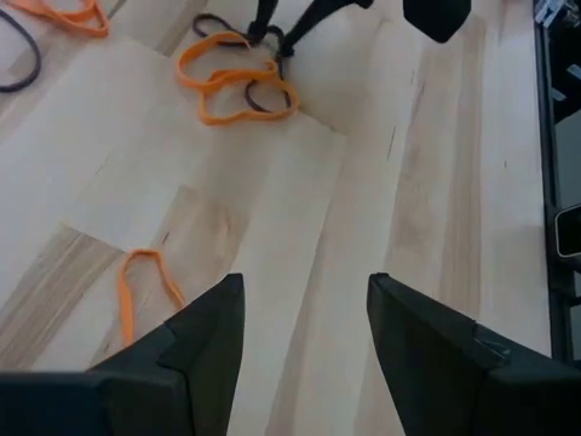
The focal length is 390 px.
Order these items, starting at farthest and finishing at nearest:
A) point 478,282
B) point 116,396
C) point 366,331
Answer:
point 478,282
point 366,331
point 116,396

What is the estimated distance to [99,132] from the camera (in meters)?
0.211

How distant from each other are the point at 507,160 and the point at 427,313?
320 millimetres

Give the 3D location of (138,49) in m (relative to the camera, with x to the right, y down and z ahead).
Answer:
(-0.096, -0.107, 0.243)

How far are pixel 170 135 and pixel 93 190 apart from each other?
55mm

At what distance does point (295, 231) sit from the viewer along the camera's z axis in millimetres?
236

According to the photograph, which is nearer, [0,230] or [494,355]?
[494,355]

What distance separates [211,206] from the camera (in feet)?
0.724

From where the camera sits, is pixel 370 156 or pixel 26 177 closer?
pixel 26 177

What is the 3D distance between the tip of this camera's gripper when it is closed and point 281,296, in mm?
110

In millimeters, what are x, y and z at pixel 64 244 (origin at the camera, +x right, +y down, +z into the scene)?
(-109, 13, 183)

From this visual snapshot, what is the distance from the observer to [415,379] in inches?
3.14

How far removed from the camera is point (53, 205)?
187 millimetres

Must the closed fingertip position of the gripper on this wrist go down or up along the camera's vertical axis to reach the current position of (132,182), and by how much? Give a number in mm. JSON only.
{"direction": "up", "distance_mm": 39}

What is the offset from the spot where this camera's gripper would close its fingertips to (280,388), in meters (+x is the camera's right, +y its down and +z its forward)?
(-0.010, 0.066, 0.088)

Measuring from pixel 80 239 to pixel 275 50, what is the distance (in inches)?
7.56

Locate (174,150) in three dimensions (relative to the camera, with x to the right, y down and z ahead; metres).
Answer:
(-0.067, -0.039, 0.225)

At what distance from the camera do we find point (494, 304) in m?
0.277

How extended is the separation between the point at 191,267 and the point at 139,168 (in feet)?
0.204

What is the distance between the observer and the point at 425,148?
0.313 m

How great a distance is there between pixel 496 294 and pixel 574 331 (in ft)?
0.230

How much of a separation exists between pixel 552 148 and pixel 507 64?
0.332 feet

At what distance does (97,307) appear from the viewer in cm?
17.8

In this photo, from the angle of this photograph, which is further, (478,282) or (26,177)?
(478,282)

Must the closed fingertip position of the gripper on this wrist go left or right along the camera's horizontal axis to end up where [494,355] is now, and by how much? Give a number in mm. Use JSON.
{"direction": "right", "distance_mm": 28}

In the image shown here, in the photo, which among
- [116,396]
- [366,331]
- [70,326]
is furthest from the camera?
[366,331]

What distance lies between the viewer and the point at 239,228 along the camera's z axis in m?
0.222
